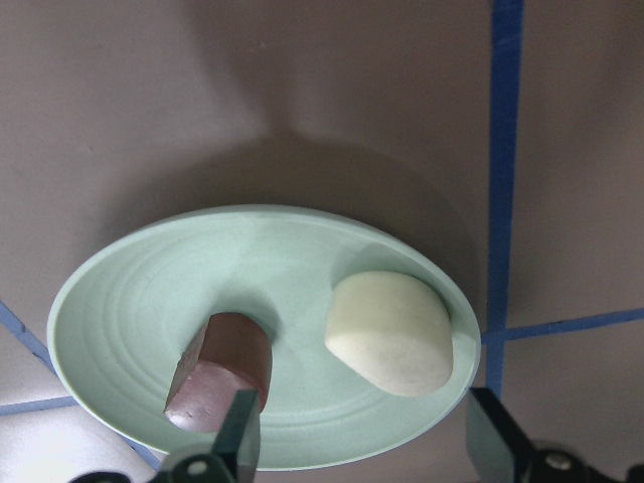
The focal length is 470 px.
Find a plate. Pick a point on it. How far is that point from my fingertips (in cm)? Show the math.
Where the fingertips would meet: at (360, 410), depth ≈ 16.0 cm
Plate: at (267, 262), depth ≈ 20.5 cm
Ahead = object depth − fingertip depth = 20.5 − 16.0 = 4.5 cm
Right of the fingertips ≈ -3.8 cm
Down from the fingertips ≈ -4.9 cm
Total distance = √(ahead² + right² + down²) = √(4.5² + (-3.8)² + (-4.9)²) = 7.7 cm
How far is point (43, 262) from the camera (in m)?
0.206
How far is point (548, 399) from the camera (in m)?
0.292
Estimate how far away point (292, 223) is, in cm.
18.7
